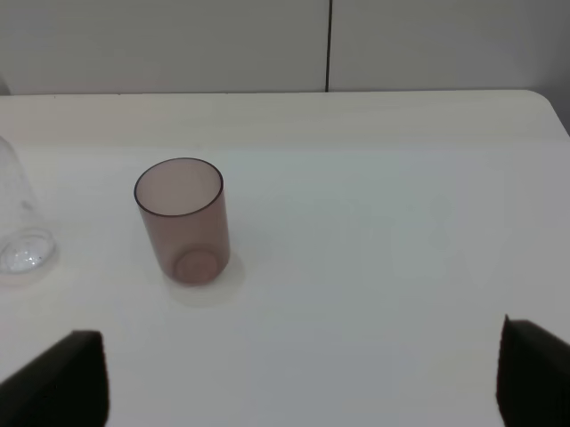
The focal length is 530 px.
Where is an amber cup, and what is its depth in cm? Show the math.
Pixel: (179, 195)
Endpoints: (176, 158), (188, 283)
Span in the image = √((188 - 176)² + (283 - 158)²) = 126 px
True span ≈ 10.3 cm
Depth = focal length · true span / span in the image = 530 · 10.3 / 126 = 43.3 cm
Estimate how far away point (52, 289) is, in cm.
46.5
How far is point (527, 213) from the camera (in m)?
0.499
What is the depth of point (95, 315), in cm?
44.2
